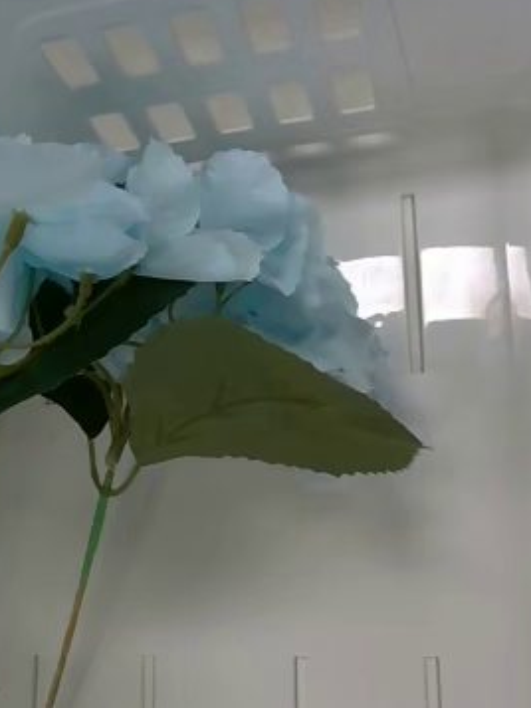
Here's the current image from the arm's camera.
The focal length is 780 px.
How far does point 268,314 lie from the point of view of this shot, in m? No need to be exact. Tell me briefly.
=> Point 268,314 lies at roughly 0.26 m from the camera.
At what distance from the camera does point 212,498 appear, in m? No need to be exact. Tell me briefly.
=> The depth of point 212,498 is 0.30 m.
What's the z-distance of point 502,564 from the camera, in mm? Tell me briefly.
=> Point 502,564 appears at a camera distance of 267 mm.
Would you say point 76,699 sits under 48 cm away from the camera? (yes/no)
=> Yes.
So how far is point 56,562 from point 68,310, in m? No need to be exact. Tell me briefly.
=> The segment joining point 56,562 and point 68,310 has a length of 0.14 m.
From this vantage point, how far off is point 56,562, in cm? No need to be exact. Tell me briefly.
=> In this image, the depth of point 56,562 is roughly 31 cm.
